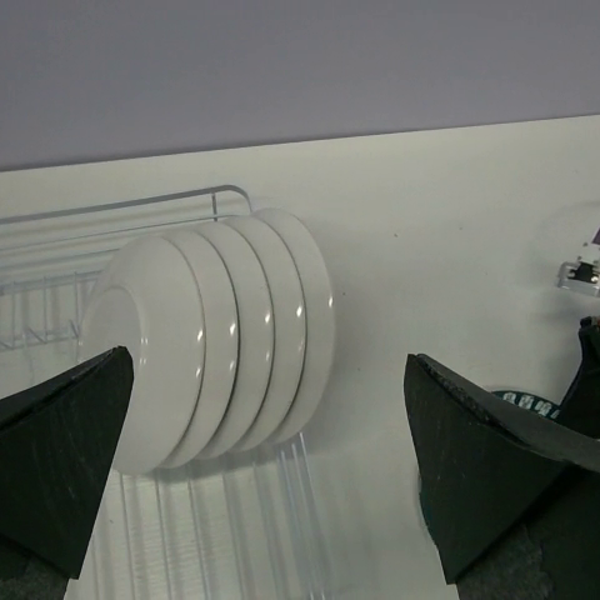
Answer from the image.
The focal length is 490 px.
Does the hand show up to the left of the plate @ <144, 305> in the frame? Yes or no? No
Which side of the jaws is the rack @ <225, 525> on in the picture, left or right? left
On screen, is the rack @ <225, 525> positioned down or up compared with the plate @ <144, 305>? down
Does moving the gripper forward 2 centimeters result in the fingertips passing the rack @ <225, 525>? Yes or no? No
